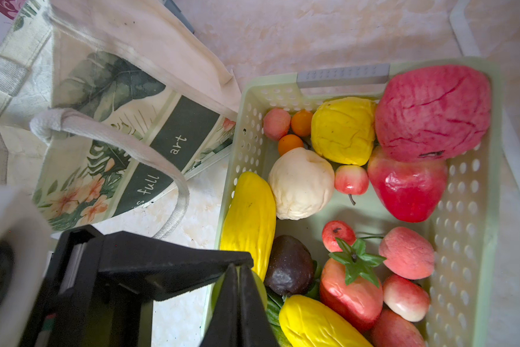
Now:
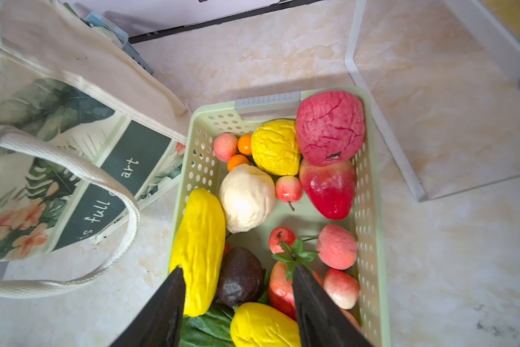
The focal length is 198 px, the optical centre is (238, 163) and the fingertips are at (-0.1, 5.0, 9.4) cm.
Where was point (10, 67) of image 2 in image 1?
[64, 41]
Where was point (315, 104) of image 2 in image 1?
[418, 84]
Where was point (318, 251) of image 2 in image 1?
[384, 256]
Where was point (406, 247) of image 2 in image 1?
[502, 268]
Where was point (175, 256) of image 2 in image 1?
[226, 241]
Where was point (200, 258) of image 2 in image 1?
[251, 247]
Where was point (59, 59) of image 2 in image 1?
[108, 26]
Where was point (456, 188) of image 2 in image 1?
out of view
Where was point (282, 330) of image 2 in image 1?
[337, 333]
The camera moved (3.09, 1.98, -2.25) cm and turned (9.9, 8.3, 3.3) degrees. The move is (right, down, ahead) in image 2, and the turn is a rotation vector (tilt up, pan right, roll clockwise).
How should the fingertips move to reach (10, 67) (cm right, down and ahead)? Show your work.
In image 1: (64, 41)
Lens distortion: small
Corrected for the turn = (64, 41) rotated by (-9.9, -8.3, -3.3) degrees = (19, 81)
Parallax in y = 81 - 67 = 14 px
Pixels from centre = 81 - 163 = -82 px
Depth = (focal length * move down - pixels from centre * move ahead) / parallax = (198 * 1.98 - (-82) * (-2.25)) / 14 = (392.04 - 184.5) / 14 = 207.54 / 14 = 14.8 cm
Right of the camera: about -17.1 cm
Down from the camera: about -6.8 cm
From the fingertips = (right, down, depth) - fingertips = (-17.1, -6.8, 14.8) - (-0.1, 5.0, 9.4) = (-17.0, -11.8, 5.4) cm
Between the fingers? no
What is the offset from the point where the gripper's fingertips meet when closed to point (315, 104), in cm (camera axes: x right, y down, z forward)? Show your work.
In image 1: (418, 84)
Lens distortion: small
Corrected for the turn = (418, 84) rotated by (-9.9, -8.3, -3.3) degrees = (361, 120)
Parallax in x = 361 - 315 = 46 px
Pixels from centre = 361 - 238 = 123 px
Depth = (focal length * move right - pixels from centre * move ahead) / parallax = (198 * 3.09 - 123 * (-2.25)) / 46 = (611.82 - (-276.75)) / 46 = 888.57 / 46 = 19.3 cm
Right of the camera: about 7.6 cm
Down from the camera: about -5.4 cm
From the fingertips = (right, down, depth) - fingertips = (7.6, -5.4, 19.3) - (-0.1, 5.0, 9.4) = (7.7, -10.4, 9.9) cm
Between the fingers? no
